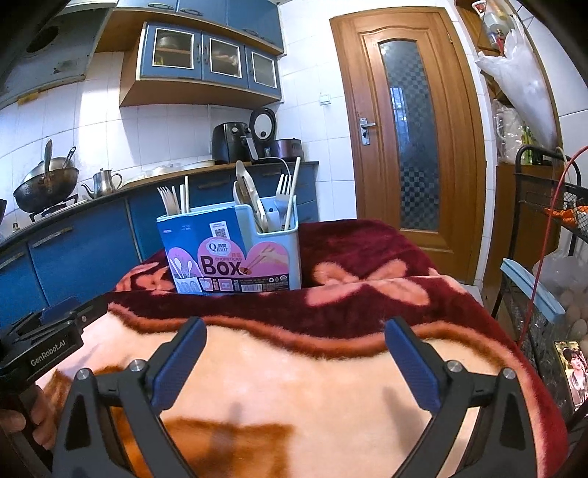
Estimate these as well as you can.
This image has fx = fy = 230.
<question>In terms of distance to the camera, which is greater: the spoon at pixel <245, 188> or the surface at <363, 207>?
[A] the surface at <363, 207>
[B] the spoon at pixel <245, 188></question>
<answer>A</answer>
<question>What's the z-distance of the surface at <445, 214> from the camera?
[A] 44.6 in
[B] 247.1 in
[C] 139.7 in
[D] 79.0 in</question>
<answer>A</answer>
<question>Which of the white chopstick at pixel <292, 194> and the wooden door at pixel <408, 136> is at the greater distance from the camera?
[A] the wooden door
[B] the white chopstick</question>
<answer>A</answer>
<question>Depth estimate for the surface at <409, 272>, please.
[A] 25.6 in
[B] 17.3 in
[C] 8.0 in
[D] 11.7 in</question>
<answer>D</answer>
